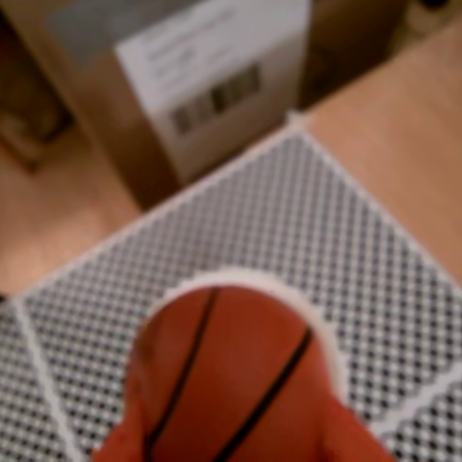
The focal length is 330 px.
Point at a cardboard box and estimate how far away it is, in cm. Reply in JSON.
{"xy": [72, 38], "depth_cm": 27.5}
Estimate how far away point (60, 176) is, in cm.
101.5
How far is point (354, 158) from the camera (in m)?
0.286
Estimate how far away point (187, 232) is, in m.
0.280
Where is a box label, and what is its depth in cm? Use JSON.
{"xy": [214, 71], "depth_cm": 38.0}
